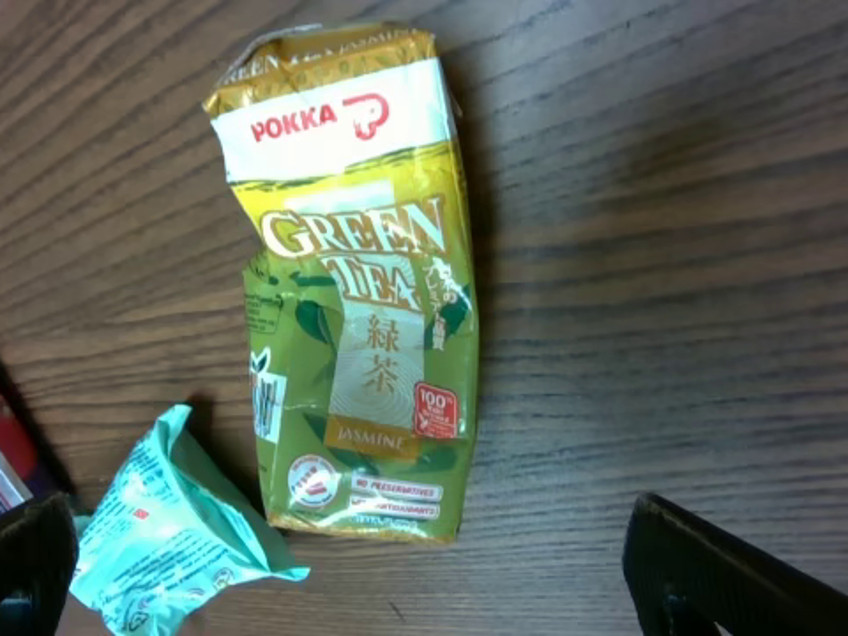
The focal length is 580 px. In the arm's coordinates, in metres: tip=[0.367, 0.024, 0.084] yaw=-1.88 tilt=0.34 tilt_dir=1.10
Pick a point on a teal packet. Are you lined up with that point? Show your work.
Teal packet: at (181, 541)
Going straight down, the gripper lands at: (424, 372)
Gap right in the image ≈ -0.087 m
Gap up in the image ≈ -0.087 m
Image right, in the arm's axes = (cos(yaw), sin(yaw)) = (cos(-1.88), sin(-1.88)) = (-0.304, -0.953)
Image up, in the arm's axes = (-sin(yaw), cos(yaw)) = (0.953, -0.304)
Move = gap right × image right + gap up × image up = -0.087 × (-0.304, -0.953) + (-0.087) × (0.953, -0.304) = (-0.056, 0.109) m
New position = tip + move = (0.367, 0.024) + (-0.056, 0.109) = (0.311, 0.133) m
Length of the move = √((-0.056)² + 0.109²) = 0.123 m
Lined up (within 0.02 m)? 0.123 ≥ 0.02, so no
